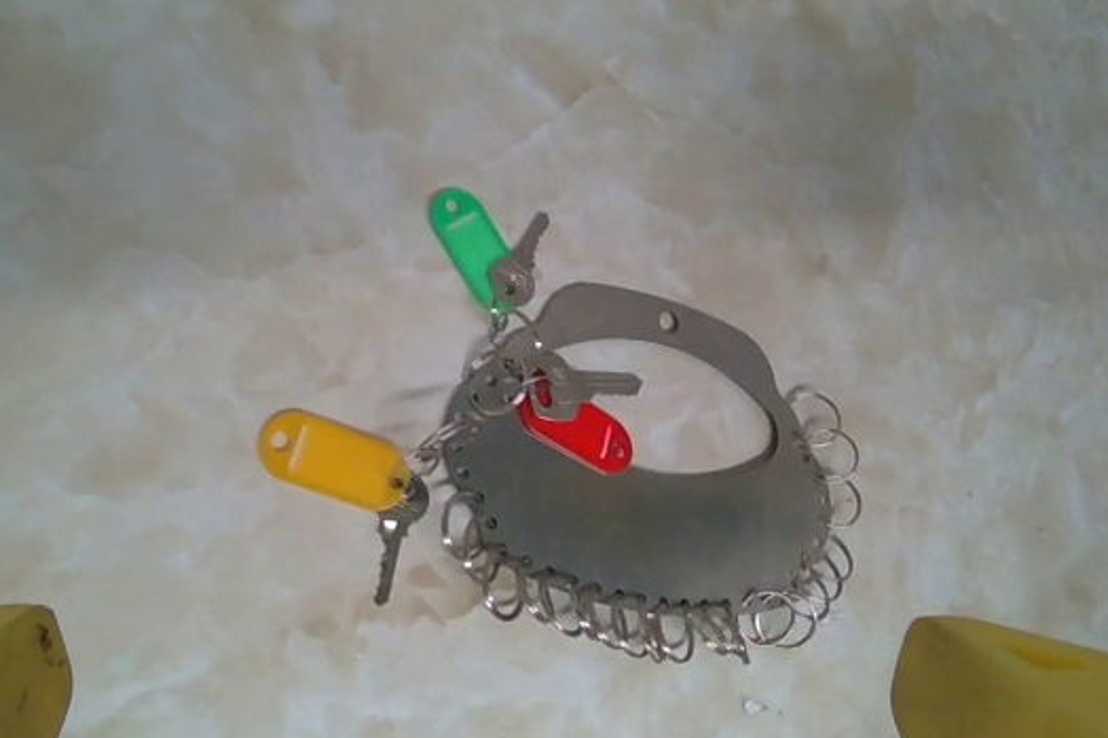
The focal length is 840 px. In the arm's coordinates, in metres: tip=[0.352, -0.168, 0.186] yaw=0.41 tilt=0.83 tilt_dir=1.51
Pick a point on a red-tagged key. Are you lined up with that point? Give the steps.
Red-tagged key: pixel (595, 438)
Going straight down, the gripper lands at: (215, 603)
Error right in the image ~ 0.128 m
Error up in the image ~ 0.057 m
Image right, in the arm's axes = (cos(yaw), sin(yaw)) = (cos(0.41), sin(0.41)) = (0.917, 0.399)
Image up, in the arm's axes = (-sin(yaw), cos(yaw)) = (-0.399, 0.917)
Move = error right * image right + error up * image up = 0.128 * (0.917, 0.399) + 0.057 * (-0.399, 0.917) = (0.095, 0.103) m
Target = tip + move = (0.352, -0.168) + (0.095, 0.103) = (0.447, -0.065) m
Distance to move = sqrt(0.095**2 + 0.103**2) = 0.140 m
Lined up (within 0.02 m)? 0.140 >= 0.02, so no
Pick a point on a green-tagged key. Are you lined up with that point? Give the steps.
Green-tagged key: pixel (495, 269)
Going straight down, the gripper lands at: (215, 603)
Error right in the image ~ 0.087 m
Error up in the image ~ 0.115 m
Image right, in the arm's axes = (cos(yaw), sin(yaw)) = (cos(0.41), sin(0.41)) = (0.917, 0.399)
Image up, in the arm's axes = (-sin(yaw), cos(yaw)) = (-0.399, 0.917)
Move = error right * image right + error up * image up = 0.087 * (0.917, 0.399) + 0.115 * (-0.399, 0.917) = (0.034, 0.140) m
Target = tip + move = (0.352, -0.168) + (0.034, 0.140) = (0.386, -0.028) m
Distance to move = sqrt(0.034**2 + 0.140**2) = 0.144 m
Lined up (within 0.02 m)? 0.144 >= 0.02, so no
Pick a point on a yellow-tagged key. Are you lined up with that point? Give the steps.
Yellow-tagged key: pixel (316, 453)
Going straight down, the gripper lands at: (215, 603)
Error right in the image ~ 0.026 m
Error up in the image ~ 0.045 m
Image right, in the arm's axes = (cos(yaw), sin(yaw)) = (cos(0.41), sin(0.41)) = (0.917, 0.399)
Image up, in the arm's axes = (-sin(yaw), cos(yaw)) = (-0.399, 0.917)
Move = error right * image right + error up * image up = 0.026 * (0.917, 0.399) + 0.045 * (-0.399, 0.917) = (0.006, 0.052) m
Target = tip + move = (0.352, -0.168) + (0.006, 0.052) = (0.358, -0.116) m
Distance to move = sqrt(0.006**2 + 0.052**2) = 0.052 m
Lined up (within 0.02 m)? 0.052 >= 0.02, so no
